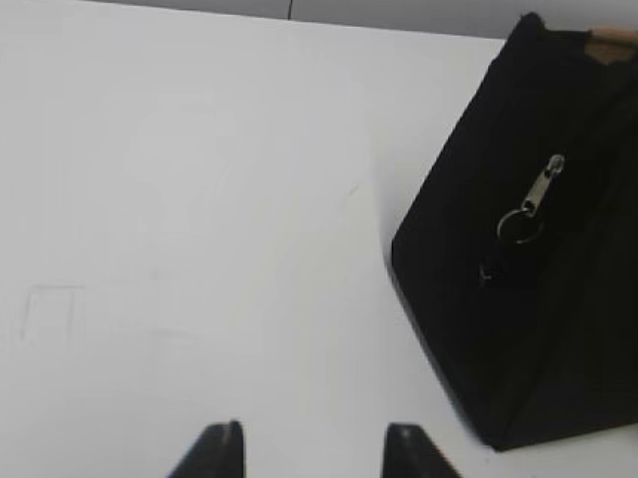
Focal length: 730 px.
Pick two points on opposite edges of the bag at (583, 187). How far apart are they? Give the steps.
True size ≈ 21.2 cm
Edge pixels: (583, 33), (583, 432)
Apparent size = 432 − 33 = 399 px
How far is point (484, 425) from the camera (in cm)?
40.4
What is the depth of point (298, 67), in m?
0.66
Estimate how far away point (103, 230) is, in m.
0.49
